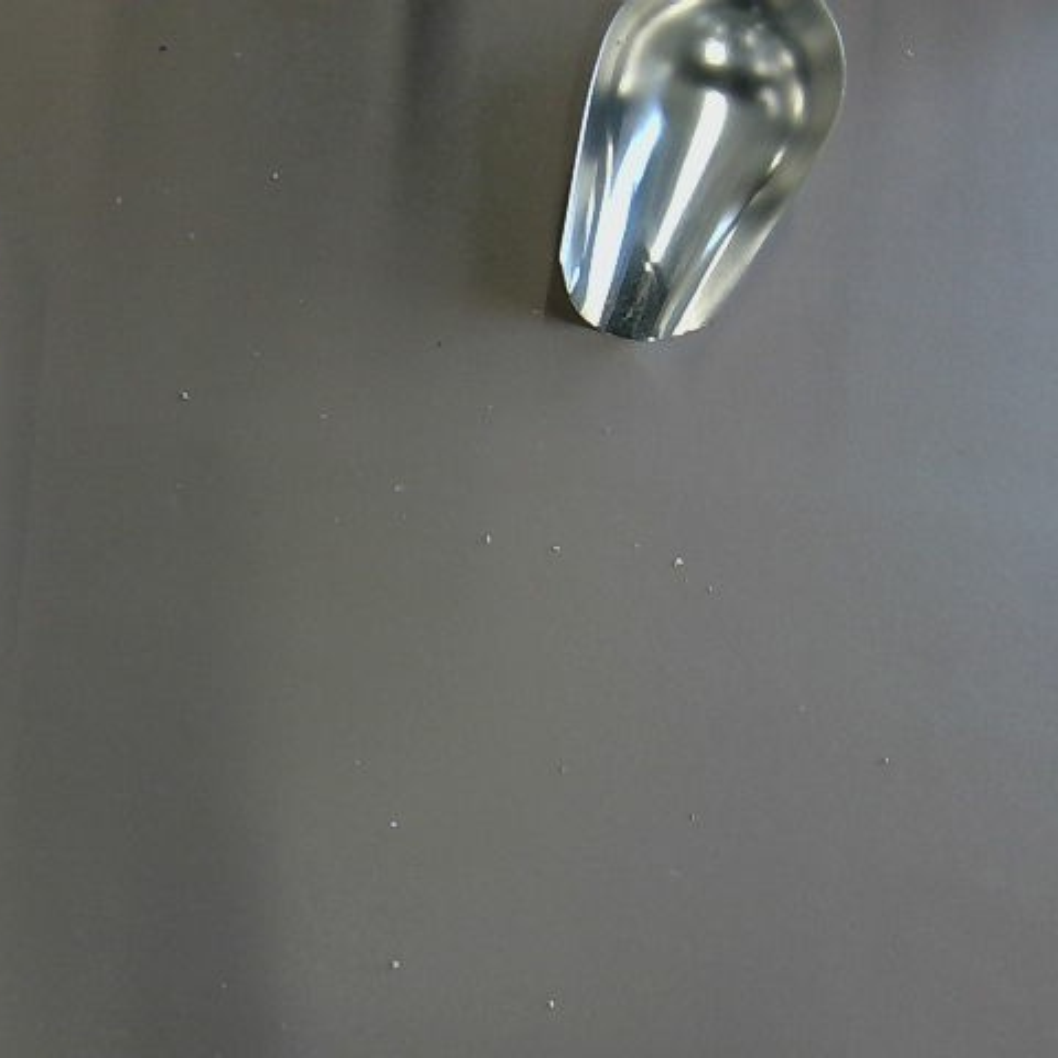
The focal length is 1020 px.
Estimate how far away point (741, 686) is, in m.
0.430
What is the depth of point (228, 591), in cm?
41.7
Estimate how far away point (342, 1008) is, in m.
0.412
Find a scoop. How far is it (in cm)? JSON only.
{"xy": [715, 93], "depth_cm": 41.2}
